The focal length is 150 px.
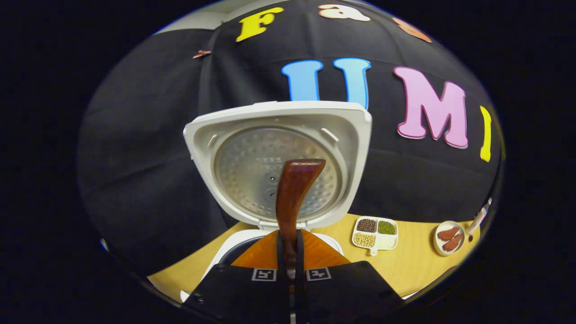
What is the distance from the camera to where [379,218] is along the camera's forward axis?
15.71 inches

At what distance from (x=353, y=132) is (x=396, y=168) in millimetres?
425

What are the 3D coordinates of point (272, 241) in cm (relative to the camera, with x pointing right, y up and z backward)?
(-1.5, -7.5, -10.8)

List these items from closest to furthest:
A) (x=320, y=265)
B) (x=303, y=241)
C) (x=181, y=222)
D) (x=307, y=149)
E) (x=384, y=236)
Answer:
1. (x=320, y=265)
2. (x=303, y=241)
3. (x=307, y=149)
4. (x=384, y=236)
5. (x=181, y=222)

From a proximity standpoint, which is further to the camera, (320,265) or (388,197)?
(388,197)

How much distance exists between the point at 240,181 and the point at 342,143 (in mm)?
147

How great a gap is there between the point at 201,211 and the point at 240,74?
949 mm

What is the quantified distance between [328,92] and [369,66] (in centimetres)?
19.5

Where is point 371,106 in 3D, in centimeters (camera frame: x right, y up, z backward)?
(27.0, 21.4, -37.8)

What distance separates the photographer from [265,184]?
0.644 feet

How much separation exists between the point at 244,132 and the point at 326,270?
0.522 ft

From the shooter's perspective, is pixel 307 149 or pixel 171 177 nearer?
pixel 307 149

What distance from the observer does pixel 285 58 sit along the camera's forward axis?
16.47 inches

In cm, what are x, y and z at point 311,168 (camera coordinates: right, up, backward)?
(1.3, -0.3, -8.7)

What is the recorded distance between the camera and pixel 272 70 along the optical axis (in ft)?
1.504

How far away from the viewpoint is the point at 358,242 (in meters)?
0.329

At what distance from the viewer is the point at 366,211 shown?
525 millimetres

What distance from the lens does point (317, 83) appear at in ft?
1.372

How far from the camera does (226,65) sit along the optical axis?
49.8cm

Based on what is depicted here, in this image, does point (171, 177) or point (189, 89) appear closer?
point (189, 89)

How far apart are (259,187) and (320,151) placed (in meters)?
0.103

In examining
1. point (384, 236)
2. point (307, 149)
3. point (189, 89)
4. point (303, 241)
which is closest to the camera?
point (303, 241)

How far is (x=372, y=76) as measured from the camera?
32.7 centimetres
